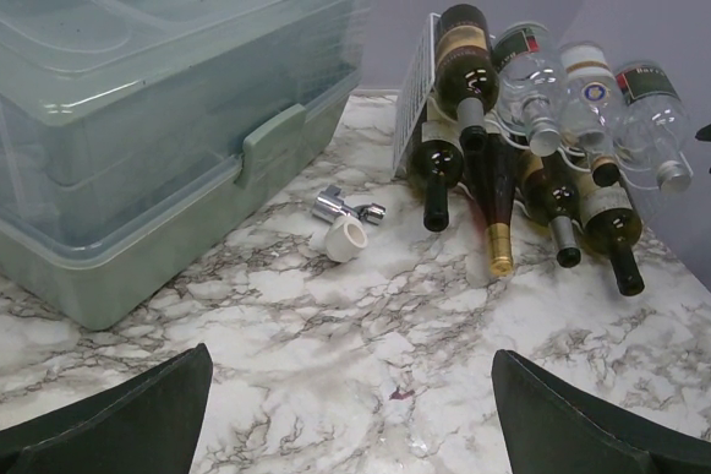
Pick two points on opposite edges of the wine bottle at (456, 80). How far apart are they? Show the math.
Physical size: about 6.9 cm
Endpoints: (435, 85), (495, 73)
Apparent size = sqrt((495 - 435)^2 + (85 - 73)^2) = 61 px
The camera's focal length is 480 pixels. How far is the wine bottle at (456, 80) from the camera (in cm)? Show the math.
Depth = focal length * physical size / apparent size = 480 * 6.9 / 61 = 54.3 cm
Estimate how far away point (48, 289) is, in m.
0.366
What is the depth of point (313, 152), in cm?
60.6
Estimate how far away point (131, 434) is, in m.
0.101
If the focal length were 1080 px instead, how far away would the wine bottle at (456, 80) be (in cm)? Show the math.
Depth = focal length * physical size / apparent size = 1080 * 6.9 / 61 = 122.2 cm
